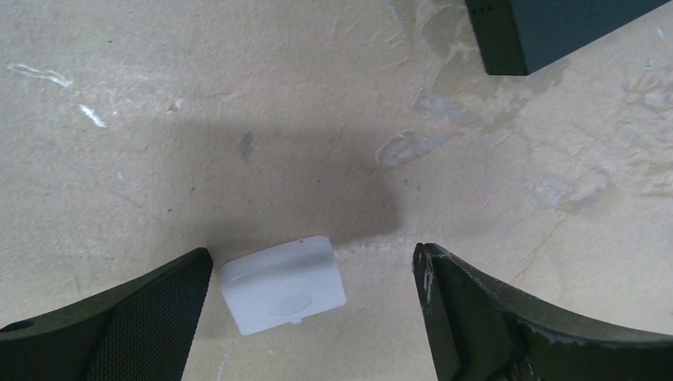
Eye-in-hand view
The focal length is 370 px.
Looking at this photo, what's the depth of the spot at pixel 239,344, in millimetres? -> 167 mm
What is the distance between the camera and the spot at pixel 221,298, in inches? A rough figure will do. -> 6 in
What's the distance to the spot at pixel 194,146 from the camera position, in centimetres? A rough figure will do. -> 14 cm
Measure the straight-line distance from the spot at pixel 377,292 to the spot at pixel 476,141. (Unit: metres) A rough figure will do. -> 0.08 m
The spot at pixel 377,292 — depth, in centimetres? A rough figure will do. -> 17 cm
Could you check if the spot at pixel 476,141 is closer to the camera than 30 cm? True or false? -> True
